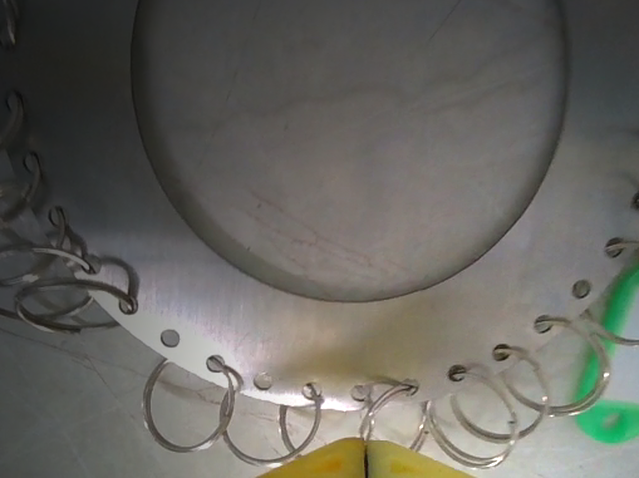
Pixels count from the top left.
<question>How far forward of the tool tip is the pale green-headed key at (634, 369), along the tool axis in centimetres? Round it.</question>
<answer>3</answer>
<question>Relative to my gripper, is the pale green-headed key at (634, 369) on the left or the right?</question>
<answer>right</answer>
